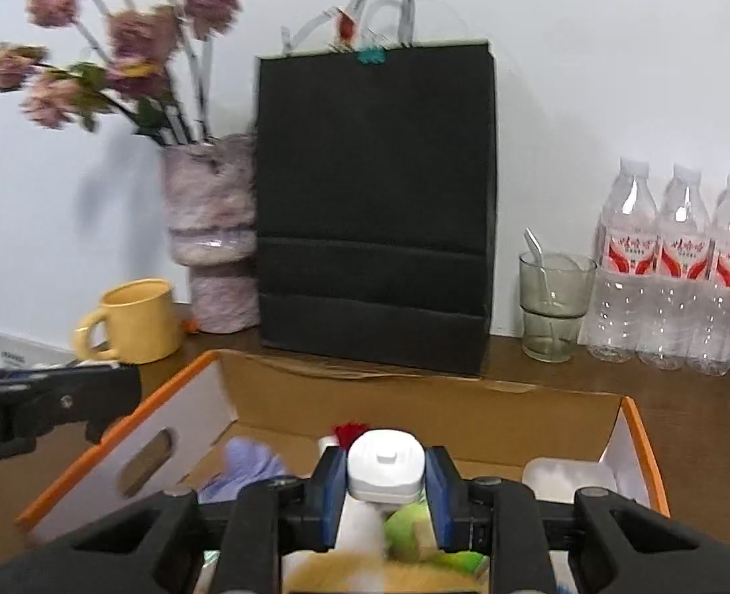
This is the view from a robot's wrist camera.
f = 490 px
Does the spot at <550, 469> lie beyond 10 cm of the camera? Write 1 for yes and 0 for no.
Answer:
1
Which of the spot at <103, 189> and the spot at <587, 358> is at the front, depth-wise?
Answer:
The spot at <587, 358>.
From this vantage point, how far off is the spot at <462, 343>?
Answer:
49.2 cm.
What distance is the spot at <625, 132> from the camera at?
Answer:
47.2 cm.
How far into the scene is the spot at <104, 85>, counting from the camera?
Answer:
51.5 cm.
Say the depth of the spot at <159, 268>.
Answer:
76.1 cm.
